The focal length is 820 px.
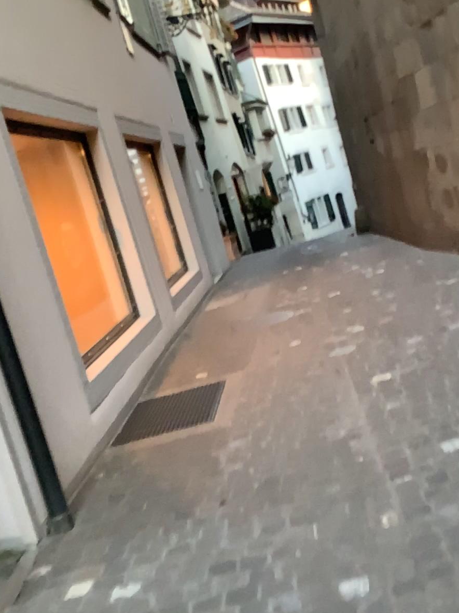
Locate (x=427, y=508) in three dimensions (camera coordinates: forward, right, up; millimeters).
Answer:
(2954, 698, -713)

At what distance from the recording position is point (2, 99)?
189 inches

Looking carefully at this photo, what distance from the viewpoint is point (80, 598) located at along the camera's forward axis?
118 inches

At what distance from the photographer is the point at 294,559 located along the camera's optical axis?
2861mm

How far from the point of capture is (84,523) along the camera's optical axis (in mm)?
3728

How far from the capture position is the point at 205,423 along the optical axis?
4856mm

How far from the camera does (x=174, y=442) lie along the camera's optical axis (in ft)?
15.2

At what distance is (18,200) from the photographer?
4490 millimetres

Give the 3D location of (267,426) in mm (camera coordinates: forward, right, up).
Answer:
(4421, 201, -639)

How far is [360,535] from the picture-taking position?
290cm

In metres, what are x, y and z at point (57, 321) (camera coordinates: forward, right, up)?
(4.64, -0.97, -0.08)

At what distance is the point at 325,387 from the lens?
15.8 ft
